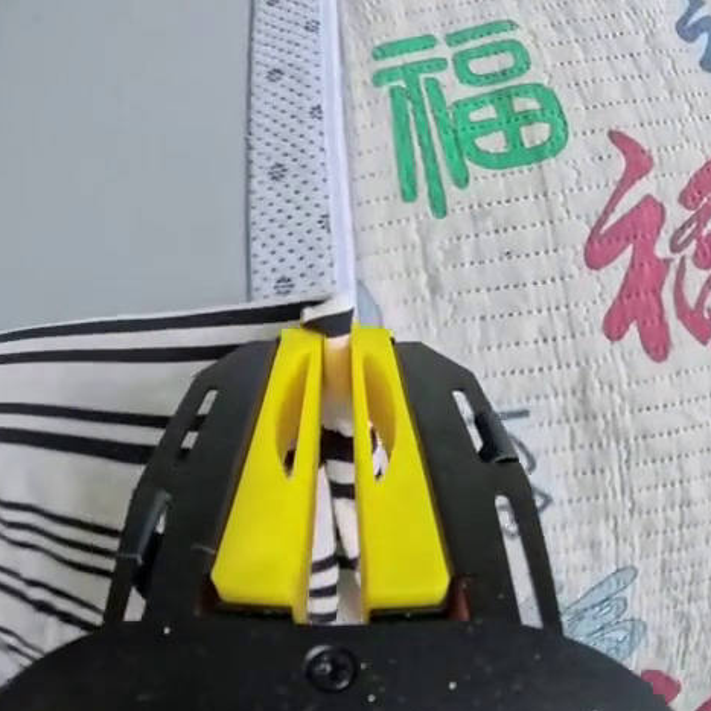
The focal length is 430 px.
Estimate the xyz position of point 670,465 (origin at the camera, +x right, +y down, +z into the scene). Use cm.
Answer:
(16.2, 5.7, 18.3)

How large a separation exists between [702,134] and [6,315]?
0.485 metres

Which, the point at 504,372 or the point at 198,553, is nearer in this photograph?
the point at 198,553

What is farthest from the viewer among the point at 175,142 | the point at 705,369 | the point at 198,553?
the point at 175,142

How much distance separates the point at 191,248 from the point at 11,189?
21.6 centimetres

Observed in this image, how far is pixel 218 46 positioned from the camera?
0.760 ft

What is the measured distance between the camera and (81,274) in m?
0.257

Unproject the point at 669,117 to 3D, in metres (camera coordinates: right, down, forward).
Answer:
(0.168, -0.123, 0.171)

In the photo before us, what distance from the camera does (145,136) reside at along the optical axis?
0.244 m

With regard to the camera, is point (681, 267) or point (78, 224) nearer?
point (681, 267)

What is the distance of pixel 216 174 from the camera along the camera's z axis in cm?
23.2

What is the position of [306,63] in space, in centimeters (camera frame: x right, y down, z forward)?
(-2.8, -17.3, 21.8)

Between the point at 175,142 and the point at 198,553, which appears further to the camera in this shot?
the point at 175,142

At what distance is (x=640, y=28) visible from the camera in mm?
168

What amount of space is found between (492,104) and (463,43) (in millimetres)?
44

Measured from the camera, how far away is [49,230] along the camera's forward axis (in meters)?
0.265

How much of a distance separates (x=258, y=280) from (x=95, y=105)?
208 mm

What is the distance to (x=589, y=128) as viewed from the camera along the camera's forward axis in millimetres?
185

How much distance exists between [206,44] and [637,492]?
37.4cm

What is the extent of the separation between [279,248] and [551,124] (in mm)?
160

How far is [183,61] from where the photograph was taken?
0.238m

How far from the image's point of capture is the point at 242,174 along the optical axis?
0.228 m

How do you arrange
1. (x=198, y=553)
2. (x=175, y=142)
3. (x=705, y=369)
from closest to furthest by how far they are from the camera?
(x=198, y=553) → (x=705, y=369) → (x=175, y=142)
